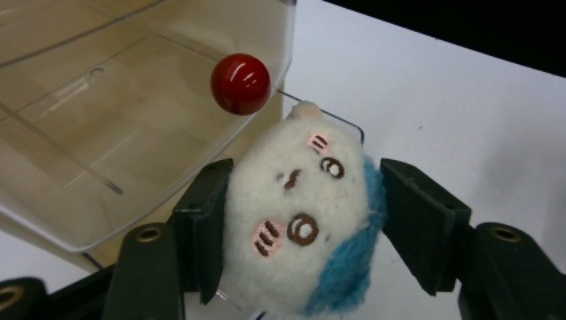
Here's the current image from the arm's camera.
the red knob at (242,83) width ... 0.016 meters.
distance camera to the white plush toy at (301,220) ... 0.079 meters.
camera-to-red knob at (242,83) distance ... 0.078 meters.
